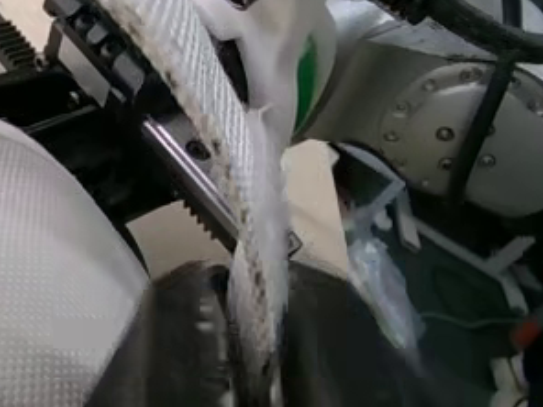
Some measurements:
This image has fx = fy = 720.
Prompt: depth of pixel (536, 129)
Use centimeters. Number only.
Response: 23.0

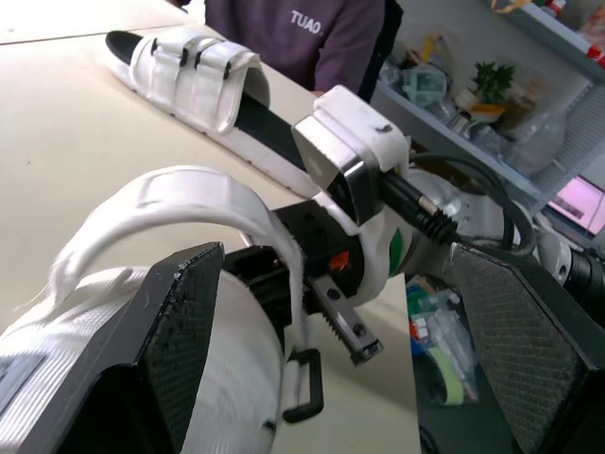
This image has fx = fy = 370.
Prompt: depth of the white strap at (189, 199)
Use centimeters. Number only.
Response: 11.6

